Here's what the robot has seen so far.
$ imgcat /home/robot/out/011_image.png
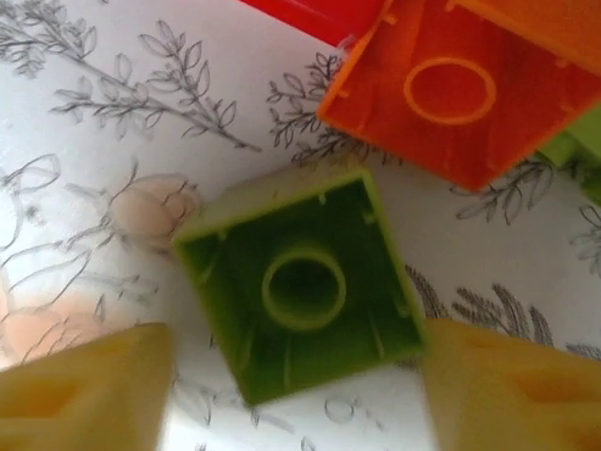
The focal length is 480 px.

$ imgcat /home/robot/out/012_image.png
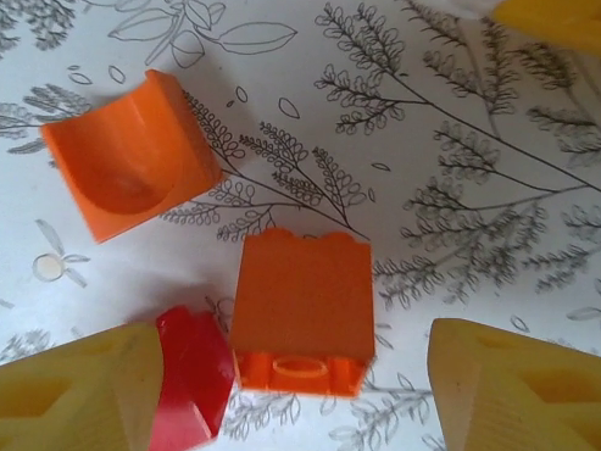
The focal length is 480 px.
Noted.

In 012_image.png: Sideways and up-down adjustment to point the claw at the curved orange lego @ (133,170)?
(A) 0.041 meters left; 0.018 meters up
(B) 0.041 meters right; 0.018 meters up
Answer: A
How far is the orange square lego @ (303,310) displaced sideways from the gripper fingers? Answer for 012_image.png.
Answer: 0.002 meters right
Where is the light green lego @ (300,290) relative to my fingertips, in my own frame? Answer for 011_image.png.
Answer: 0.001 meters right; 0.015 meters up; 0.003 meters back
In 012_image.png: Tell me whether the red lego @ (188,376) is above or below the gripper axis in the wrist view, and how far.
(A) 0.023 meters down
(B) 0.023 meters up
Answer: A
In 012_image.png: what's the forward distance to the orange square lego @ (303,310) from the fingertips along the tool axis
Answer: 0.014 meters
